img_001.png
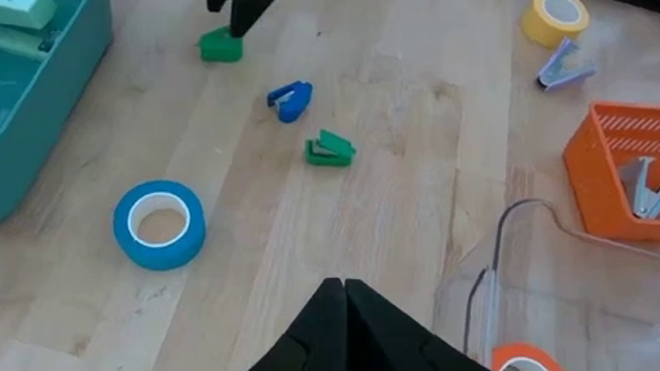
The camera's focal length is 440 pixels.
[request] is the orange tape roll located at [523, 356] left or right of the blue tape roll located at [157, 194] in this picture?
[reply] right
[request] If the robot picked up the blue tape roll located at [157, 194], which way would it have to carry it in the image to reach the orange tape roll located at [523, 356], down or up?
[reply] down
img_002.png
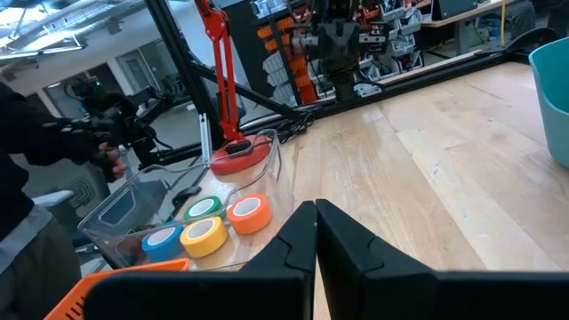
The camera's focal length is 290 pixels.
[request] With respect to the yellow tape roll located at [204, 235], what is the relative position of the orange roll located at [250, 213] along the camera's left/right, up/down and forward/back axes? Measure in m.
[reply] right: 0.061m; up: 0.028m; forward: 0.009m
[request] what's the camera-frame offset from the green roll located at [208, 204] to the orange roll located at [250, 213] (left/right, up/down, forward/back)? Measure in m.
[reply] right: 0.077m; down: 0.002m; back: 0.070m
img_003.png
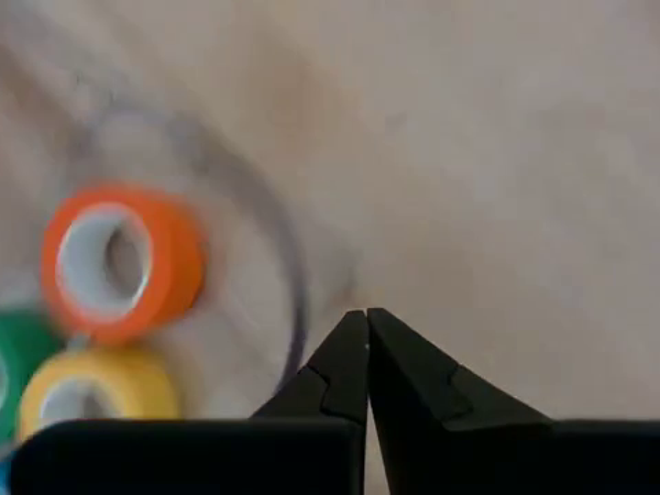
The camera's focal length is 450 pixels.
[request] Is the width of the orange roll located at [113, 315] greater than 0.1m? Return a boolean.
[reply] false
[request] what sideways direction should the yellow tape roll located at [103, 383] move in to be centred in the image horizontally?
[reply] right
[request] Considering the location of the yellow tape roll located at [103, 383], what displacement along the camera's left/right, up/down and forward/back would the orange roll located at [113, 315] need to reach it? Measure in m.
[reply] left: 0.005m; down: 0.027m; forward: 0.003m
